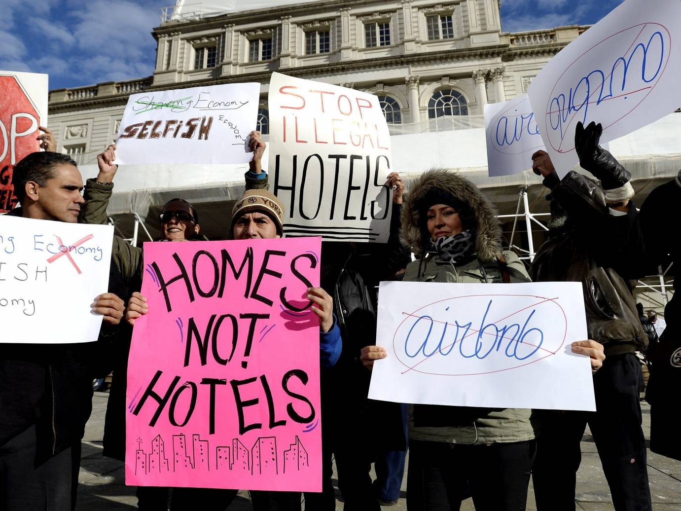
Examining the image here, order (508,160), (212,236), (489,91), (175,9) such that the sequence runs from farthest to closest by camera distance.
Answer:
(175,9)
(489,91)
(212,236)
(508,160)

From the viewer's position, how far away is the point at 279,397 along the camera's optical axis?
5.19ft

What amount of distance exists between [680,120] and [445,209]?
25.4 ft

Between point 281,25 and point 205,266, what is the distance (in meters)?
24.4

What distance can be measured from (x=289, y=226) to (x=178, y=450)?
1.36 meters

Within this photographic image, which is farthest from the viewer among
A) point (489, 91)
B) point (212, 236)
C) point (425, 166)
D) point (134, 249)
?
point (489, 91)

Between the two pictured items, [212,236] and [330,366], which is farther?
[212,236]

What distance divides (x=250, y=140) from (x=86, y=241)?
1452mm

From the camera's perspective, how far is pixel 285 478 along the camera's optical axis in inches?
60.1

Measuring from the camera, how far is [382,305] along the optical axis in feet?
5.55

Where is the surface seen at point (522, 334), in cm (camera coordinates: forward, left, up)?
(161, -62, -27)

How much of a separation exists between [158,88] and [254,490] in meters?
25.4

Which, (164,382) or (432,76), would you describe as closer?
(164,382)

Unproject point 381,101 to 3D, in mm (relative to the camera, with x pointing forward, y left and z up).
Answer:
(20358, -1781, 6788)

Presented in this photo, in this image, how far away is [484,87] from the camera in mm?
20221

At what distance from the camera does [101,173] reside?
2352 mm

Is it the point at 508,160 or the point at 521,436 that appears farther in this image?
the point at 508,160

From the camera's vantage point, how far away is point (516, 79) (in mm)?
20229

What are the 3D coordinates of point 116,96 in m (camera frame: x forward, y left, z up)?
(22.96, 11.53, 8.18)

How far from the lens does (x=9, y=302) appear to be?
1453mm

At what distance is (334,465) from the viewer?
3.92 metres

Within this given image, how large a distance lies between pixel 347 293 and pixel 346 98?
4.50ft

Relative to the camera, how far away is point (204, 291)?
1.70m
